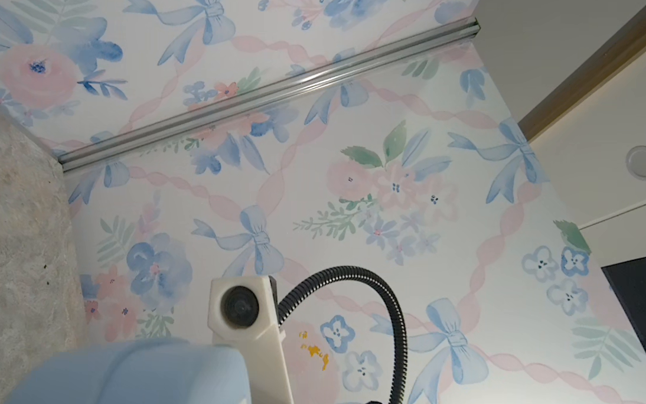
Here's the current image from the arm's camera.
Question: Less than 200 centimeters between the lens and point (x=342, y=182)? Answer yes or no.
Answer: yes

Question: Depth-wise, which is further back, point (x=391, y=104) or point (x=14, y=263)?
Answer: point (x=391, y=104)

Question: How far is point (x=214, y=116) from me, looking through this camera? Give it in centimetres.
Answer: 86.3

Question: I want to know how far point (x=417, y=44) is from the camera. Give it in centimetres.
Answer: 95.4

